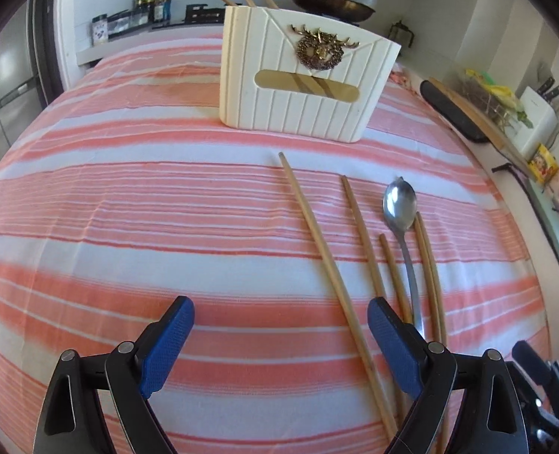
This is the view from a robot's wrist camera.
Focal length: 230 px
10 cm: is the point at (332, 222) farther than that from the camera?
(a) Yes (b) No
(a)
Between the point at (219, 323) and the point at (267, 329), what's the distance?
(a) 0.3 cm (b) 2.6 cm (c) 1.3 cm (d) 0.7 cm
(b)
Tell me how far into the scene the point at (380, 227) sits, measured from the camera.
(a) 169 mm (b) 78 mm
(a)
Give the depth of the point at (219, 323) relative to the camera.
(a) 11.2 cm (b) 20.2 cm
(a)
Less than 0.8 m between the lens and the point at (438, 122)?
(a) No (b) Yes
(b)
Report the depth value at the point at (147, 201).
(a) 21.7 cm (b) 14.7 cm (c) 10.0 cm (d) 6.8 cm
(b)
